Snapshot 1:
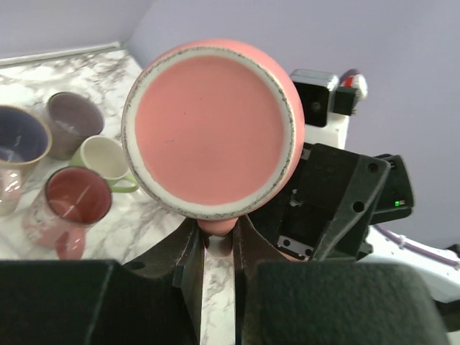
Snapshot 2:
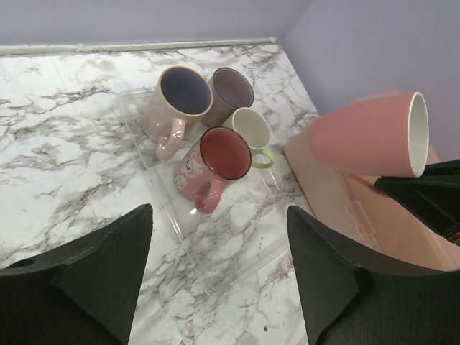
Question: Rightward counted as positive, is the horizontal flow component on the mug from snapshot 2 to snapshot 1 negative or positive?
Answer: negative

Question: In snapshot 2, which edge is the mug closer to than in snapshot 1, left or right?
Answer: right

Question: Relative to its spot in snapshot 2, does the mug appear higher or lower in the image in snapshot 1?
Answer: lower

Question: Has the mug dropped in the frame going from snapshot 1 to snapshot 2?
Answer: no

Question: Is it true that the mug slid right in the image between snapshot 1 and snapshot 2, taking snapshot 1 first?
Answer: yes

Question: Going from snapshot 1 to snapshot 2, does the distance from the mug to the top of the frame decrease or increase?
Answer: decrease

